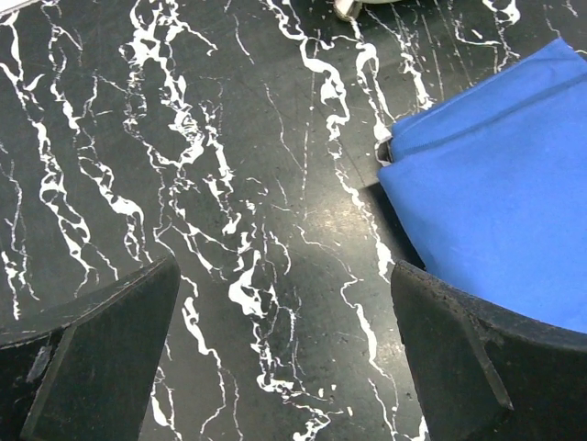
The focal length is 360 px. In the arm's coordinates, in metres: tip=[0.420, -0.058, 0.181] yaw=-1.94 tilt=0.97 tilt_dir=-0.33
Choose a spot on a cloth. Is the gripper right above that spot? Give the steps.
Cloth: at (483, 183)
Going straight down, the gripper lands at: (297, 262)
Offset right in the picture ≈ 0.125 m
Offset up in the picture ≈ 0.054 m
Picture right, in the arm's axes = (cos(yaw), sin(yaw)) = (cos(-1.94), sin(-1.94)) = (-0.361, -0.933)
Picture up, in the arm's axes = (-sin(yaw), cos(yaw)) = (0.933, -0.361)
Move = offset right × picture right + offset up × picture up = 0.125 × (-0.361, -0.933) + 0.054 × (0.933, -0.361) = (0.005, -0.136) m
Target = tip + move = (0.420, -0.058) + (0.005, -0.136) = (0.425, -0.194) m
Distance to move = √(0.005² + (-0.136)²) = 0.136 m
Lined up (within 0.02 m)? 0.136 ≥ 0.02, so no
